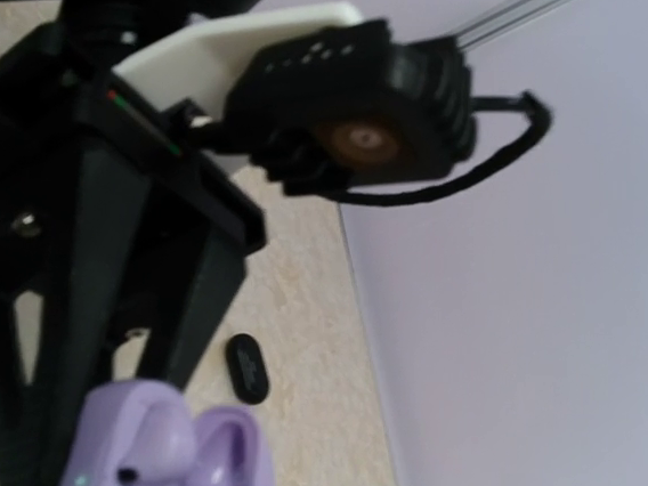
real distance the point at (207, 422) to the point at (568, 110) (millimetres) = 768
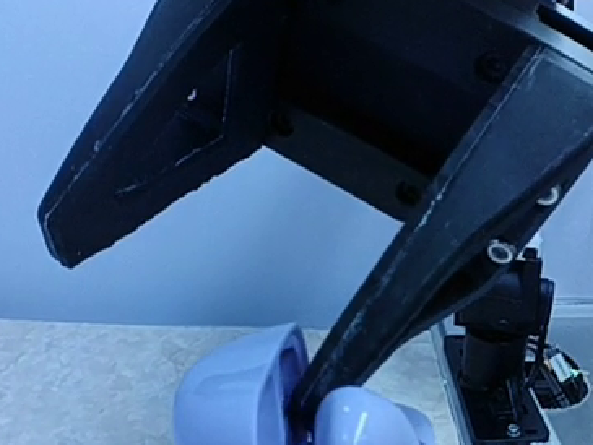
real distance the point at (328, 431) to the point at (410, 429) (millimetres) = 12
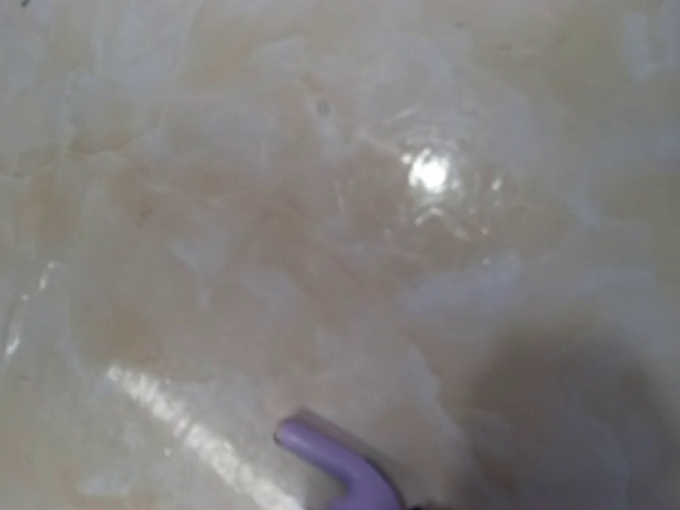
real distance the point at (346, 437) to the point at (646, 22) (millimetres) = 103
